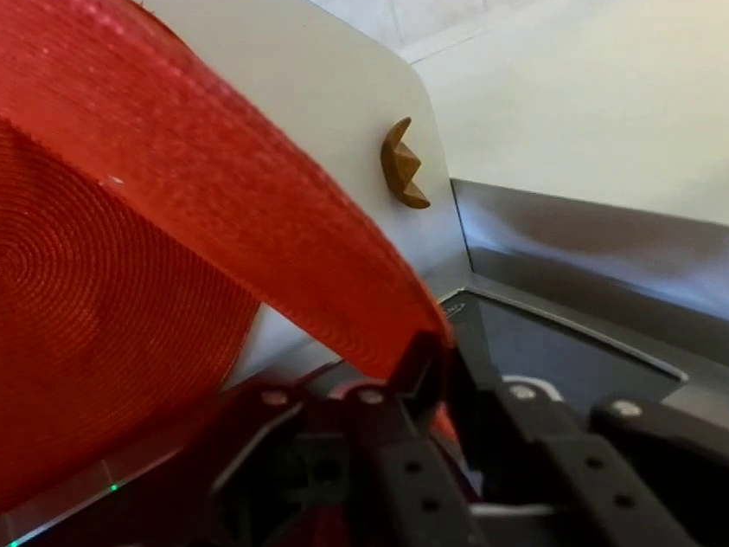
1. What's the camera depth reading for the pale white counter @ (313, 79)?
478 mm
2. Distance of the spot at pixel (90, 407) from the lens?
434 mm
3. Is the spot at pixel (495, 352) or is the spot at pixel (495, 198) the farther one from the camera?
the spot at pixel (495, 198)
